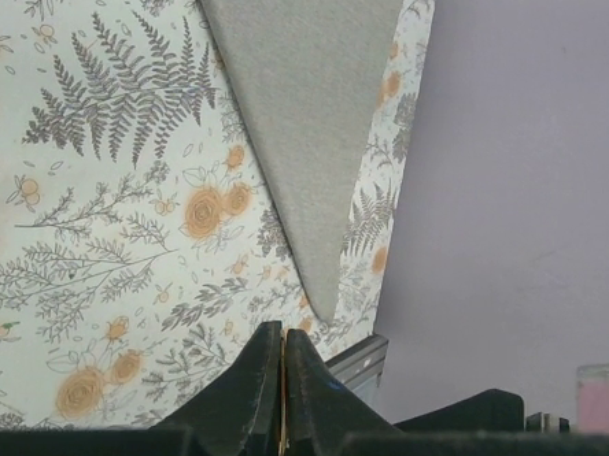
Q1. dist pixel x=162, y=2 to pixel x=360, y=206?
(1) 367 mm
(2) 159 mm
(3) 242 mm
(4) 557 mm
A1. 1

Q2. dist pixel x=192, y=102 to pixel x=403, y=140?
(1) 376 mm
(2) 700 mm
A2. 1

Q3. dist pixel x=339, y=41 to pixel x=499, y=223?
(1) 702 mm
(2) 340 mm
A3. 2

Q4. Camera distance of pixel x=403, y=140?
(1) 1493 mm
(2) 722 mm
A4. 2

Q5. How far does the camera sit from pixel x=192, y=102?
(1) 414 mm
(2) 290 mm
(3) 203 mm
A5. 1

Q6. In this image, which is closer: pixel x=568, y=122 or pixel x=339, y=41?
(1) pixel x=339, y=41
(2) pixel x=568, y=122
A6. 1

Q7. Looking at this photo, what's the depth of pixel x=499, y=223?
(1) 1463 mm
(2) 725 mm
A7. 2

